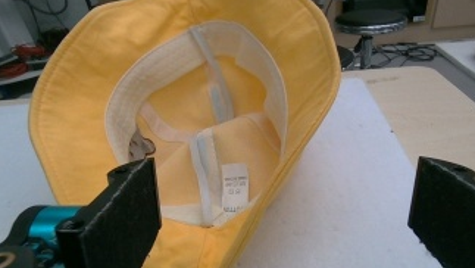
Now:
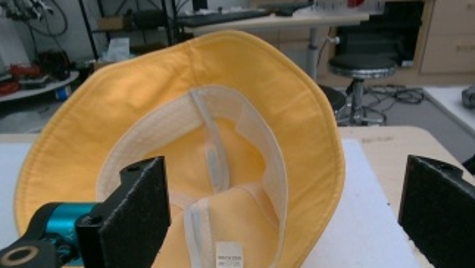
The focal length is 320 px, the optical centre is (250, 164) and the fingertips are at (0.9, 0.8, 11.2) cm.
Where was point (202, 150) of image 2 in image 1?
[205, 90]
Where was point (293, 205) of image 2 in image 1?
[293, 118]
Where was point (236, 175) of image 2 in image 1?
[239, 111]
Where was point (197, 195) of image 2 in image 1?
[202, 127]
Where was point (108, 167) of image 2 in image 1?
[114, 101]
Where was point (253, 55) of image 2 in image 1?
out of view
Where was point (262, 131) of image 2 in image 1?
[261, 56]
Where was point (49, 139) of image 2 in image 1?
[55, 70]
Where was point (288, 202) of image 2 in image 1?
[288, 117]
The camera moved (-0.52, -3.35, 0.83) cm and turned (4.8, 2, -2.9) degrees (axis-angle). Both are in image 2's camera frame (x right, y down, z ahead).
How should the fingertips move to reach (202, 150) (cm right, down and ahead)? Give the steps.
Same point in image 1: (205, 90)
Lens distortion: small
Corrected for the turn = (205, 90) rotated by (-4.8, -2, 2.9) degrees = (197, 115)
Parallax in y = 115 - 150 = -35 px
Pixels from centre = 115 - 164 = -49 px
Depth = (focal length * move down - pixels from centre * move ahead) / parallax = (320 * (-3.35) - (-49) * 0.83) / (-35) = (-1072 - (-40.67)) / (-35) = -1031.33 / (-35) = 29.5 cm
Right of the camera = (x - centre x) * depth / focal length = (202 - 250) * 29.5 / 320 = -4.4 cm
Down from the camera = (y - centre y) * depth / focal length = (150 - 164) * 29.5 / 320 = -1.3 cm
Offset = (right, down, depth) - fingertips = (-4.4, -1.3, 29.5) - (0.9, 0.8, 11.2) = (-5.3, -2.1, 18.3) cm
Between the fingers? no
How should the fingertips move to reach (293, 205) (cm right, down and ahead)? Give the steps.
Same point in image 1: (293, 118)
Lens distortion: small
Corrected for the turn = (293, 118) rotated by (-4.8, -2, 2.9) degrees = (283, 147)
Parallax in y = 147 - 205 = -58 px
Pixels from centre = 147 - 164 = -17 px
Depth = (focal length * move down - pixels from centre * move ahead) / parallax = (320 * (-3.35) - (-17) * 0.83) / (-58) = (-1072 - (-14.11)) / (-58) = -1057.89 / (-58) = 18.2 cm
Right of the camera = (x - centre x) * depth / focal length = (293 - 250) * 18.2 / 320 = 2.4 cm
Down from the camera = (y - centre y) * depth / focal length = (205 - 164) * 18.2 / 320 = 2.3 cm
Offset = (right, down, depth) - fingertips = (2.4, 2.3, 18.2) - (0.9, 0.8, 11.2) = (1.5, 1.5, 7.0) cm
Between the fingers? no
